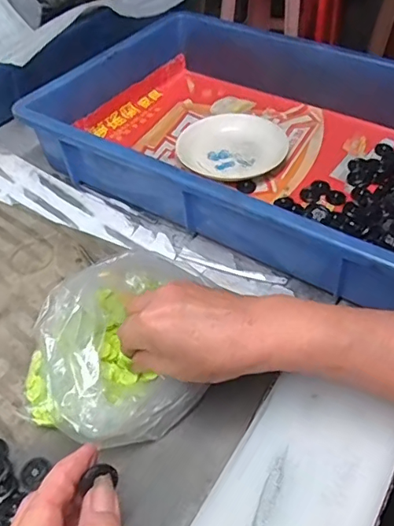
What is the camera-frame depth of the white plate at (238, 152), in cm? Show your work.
Opposite edges: (174, 148), (288, 148)
Actual span across the view ≈ 12.7 cm
Apparent span = 288 − 174 = 114 px
Focal length ≈ 510 px
Depth = focal length × actual span / apparent span = 510 × 12.7 / 114 = 56.8 cm
